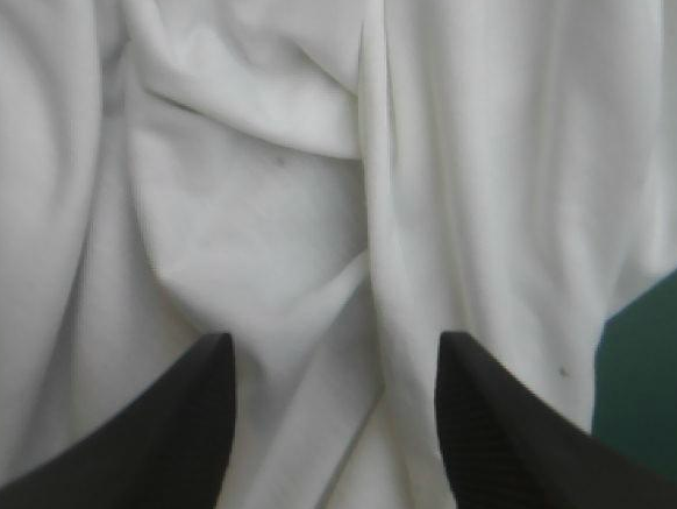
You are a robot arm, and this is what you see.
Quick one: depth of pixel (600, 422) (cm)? Roughly 17.8 centimetres.
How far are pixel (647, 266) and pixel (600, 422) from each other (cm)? 4.9 centimetres or so.
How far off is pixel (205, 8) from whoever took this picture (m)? Roughly 0.158 metres.
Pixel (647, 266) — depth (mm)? 171 millimetres, roughly.
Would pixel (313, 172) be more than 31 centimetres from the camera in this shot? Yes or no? no
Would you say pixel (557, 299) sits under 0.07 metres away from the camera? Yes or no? no
